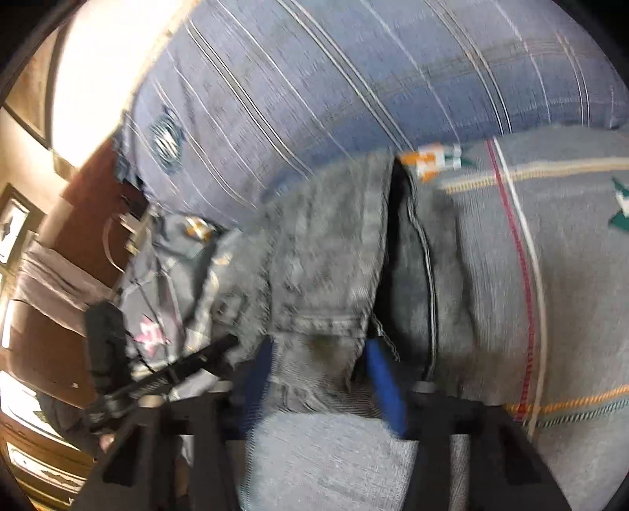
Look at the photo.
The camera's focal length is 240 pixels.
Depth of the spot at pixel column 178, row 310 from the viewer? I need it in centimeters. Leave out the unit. 43.6
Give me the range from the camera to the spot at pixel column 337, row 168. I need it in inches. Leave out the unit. 6.2
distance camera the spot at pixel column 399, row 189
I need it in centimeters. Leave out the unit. 15.7
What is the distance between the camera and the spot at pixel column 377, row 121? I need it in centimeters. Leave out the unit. 27.0
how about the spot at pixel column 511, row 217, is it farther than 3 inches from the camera Yes.
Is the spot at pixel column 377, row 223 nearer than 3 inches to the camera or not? No.
